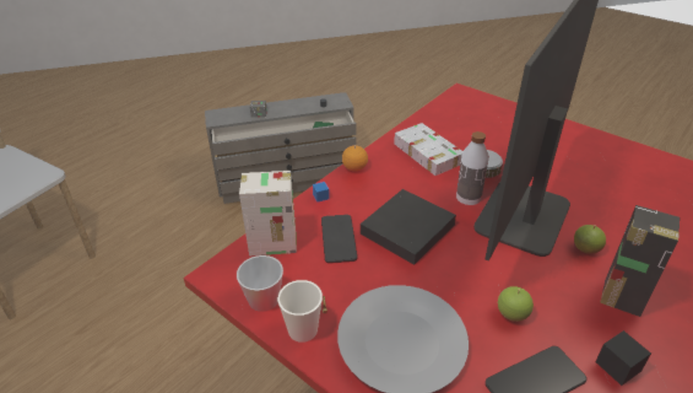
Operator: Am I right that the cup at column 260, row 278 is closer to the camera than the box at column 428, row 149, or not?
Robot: yes
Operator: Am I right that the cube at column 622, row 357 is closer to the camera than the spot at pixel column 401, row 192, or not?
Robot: yes
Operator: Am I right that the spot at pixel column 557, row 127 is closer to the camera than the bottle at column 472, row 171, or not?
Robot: yes
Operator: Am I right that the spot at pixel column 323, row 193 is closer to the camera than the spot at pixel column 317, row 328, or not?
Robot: no
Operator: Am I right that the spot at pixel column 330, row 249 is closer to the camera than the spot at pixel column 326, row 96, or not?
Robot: yes
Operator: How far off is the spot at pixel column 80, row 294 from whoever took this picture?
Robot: It's 2.21 m away.
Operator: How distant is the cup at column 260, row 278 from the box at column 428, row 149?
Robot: About 0.58 m, straight-line.
